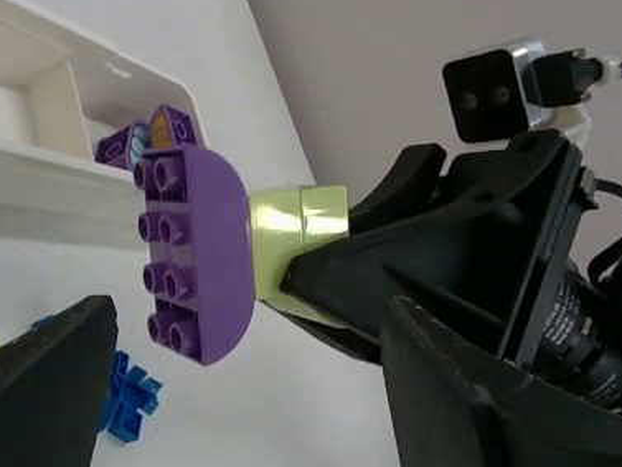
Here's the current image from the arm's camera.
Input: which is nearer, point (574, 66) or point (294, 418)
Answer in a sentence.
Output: Looking at point (574, 66) and point (294, 418), the camera sits closer to point (574, 66).
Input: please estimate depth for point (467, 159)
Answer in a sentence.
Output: Point (467, 159) is at a depth of 11.0 inches.
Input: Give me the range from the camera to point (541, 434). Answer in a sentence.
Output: Seen from the camera, point (541, 434) lies at a depth of 2.8 inches.
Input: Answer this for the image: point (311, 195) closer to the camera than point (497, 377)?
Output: No.
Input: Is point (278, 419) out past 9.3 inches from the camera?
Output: Yes.
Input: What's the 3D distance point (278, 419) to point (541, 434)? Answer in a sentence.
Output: The Euclidean distance from point (278, 419) to point (541, 434) measures 18.6 inches.
